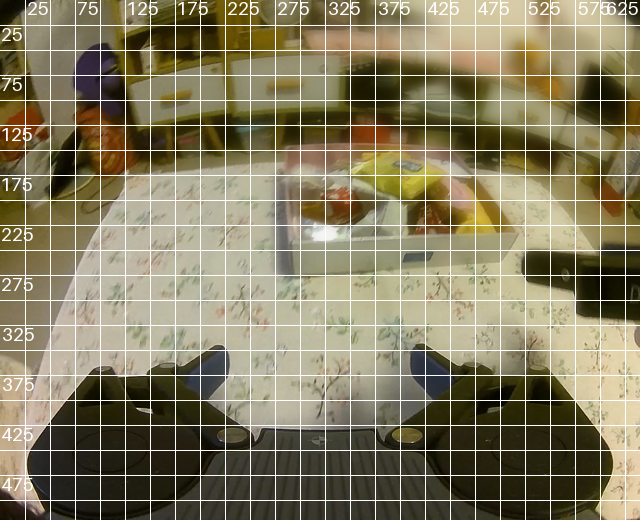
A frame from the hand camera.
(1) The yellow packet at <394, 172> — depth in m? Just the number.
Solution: 0.29
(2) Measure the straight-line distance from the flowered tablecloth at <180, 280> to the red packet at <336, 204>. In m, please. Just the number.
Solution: 0.18
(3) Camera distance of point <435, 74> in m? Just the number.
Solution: 0.89
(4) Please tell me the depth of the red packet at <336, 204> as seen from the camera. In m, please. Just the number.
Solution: 0.30
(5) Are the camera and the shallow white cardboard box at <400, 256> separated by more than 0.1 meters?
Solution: Yes.
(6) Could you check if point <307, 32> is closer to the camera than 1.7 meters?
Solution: Yes.
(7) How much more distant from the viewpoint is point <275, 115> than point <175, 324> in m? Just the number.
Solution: 0.73
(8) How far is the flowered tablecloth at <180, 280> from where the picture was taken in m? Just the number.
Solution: 0.30
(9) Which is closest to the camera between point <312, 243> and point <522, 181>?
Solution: point <312, 243>
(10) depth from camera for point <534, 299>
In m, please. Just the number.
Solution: 0.28
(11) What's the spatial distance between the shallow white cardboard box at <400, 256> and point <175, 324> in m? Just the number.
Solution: 0.23
